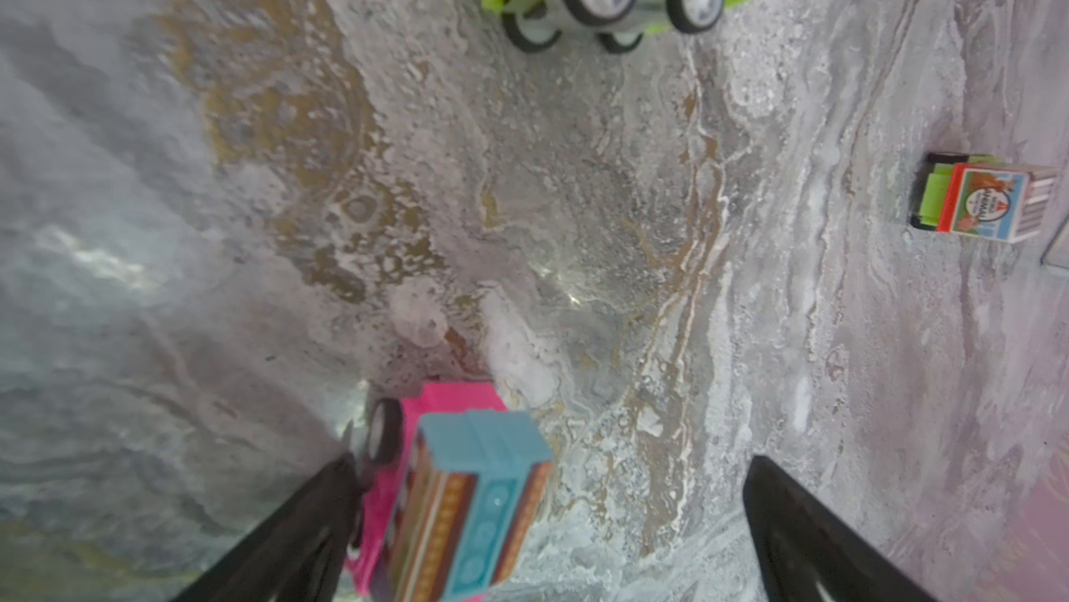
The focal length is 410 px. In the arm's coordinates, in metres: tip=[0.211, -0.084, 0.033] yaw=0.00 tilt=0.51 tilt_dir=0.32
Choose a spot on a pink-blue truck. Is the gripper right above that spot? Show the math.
Pink-blue truck: pixel (457, 507)
Going straight down, the gripper lands at: (512, 414)
Gap right in the picture ~ -0.024 m
Gap up in the picture ~ 0.012 m (measured in the arm's xy plane; from this camera angle, the point appears below the landing spot)
Picture right, in the arm's axes = (cos(yaw), sin(yaw)) = (cos(0.00), sin(0.00)) = (1.000, 0.000)
Picture up, in the arm's axes = (-sin(yaw), cos(yaw)) = (0.000, 1.000)
Move = gap right * picture right + gap up * picture up = -0.024 * (1.000, 0.000) + 0.012 * (0.000, 1.000) = (-0.024, 0.012) m
Target = tip + move = (0.211, -0.084) + (-0.024, 0.012) = (0.187, -0.072) m
Distance to move = sqrt((-0.024)**2 + 0.012**2) = 0.027 m
Lined up (within 0.02 m)? 0.027 >= 0.02, so no
